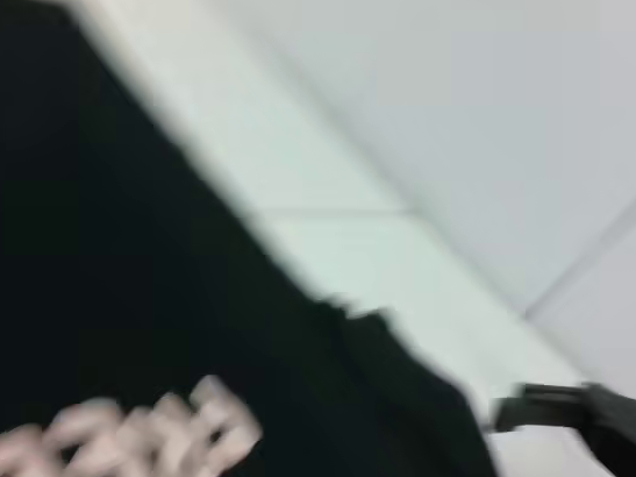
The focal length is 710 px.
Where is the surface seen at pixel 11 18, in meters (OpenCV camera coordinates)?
(-0.224, -0.161, 0.516)

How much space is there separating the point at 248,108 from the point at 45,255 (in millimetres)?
371

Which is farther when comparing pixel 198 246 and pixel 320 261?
pixel 320 261

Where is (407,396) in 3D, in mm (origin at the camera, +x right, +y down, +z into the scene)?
(61, 107, 486)

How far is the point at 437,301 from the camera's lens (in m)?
0.659

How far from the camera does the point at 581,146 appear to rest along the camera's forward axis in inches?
32.35

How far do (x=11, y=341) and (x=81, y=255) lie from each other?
0.265ft

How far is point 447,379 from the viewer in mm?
542

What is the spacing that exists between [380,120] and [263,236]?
455 mm

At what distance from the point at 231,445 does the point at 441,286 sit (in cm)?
38.8

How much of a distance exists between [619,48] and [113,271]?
0.645m

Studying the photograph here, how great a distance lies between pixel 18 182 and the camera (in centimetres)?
39.0

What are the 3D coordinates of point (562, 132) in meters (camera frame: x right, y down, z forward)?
(0.280, -0.123, 0.831)

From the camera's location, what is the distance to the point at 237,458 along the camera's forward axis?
1.121ft

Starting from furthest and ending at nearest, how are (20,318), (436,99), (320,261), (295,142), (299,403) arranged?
(436,99), (295,142), (320,261), (299,403), (20,318)

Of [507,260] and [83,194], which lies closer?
[83,194]

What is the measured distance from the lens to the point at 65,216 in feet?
1.299

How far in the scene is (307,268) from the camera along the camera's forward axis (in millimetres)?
540

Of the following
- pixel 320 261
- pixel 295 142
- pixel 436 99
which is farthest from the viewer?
pixel 436 99

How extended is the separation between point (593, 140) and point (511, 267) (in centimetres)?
17.2

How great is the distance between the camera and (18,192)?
0.385 meters

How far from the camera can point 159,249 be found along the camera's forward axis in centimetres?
43.0

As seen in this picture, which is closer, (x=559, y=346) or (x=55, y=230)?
(x=55, y=230)
